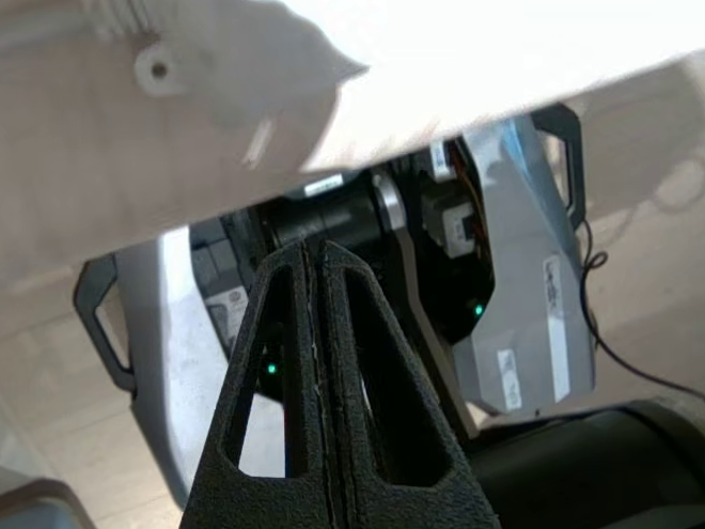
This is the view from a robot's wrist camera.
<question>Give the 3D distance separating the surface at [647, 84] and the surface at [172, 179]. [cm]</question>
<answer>102.5</answer>
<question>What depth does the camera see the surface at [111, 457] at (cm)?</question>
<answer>106.2</answer>
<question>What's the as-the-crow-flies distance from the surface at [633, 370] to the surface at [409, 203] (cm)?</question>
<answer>64.1</answer>
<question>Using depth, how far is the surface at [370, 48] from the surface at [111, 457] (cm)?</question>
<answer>107.1</answer>
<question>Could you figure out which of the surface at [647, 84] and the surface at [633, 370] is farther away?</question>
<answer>surface at [633, 370]</answer>
